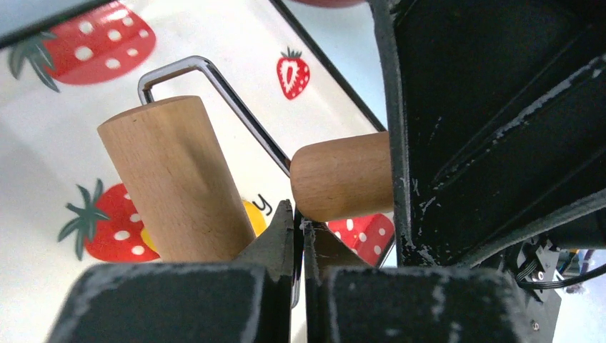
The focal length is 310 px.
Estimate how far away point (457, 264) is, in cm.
8.8
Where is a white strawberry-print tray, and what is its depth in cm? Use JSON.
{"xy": [72, 71], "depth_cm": 18.3}
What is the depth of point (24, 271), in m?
0.153
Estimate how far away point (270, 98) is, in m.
0.246
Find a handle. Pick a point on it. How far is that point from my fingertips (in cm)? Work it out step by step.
Where the fingertips would meet: at (301, 211), depth ≈ 14.9 cm
Handle: at (339, 167), depth ≈ 9.9 cm
Forward = object depth - fingertip depth = 9.9 - 14.9 = -5.0 cm
Right of the fingertips ≈ 1.3 cm
Down from the fingertips ≈ -2.0 cm
Straight-line distance = √(forward² + right² + down²) = √((-5.0)² + 1.3² + (-2.0)²) = 5.5 cm
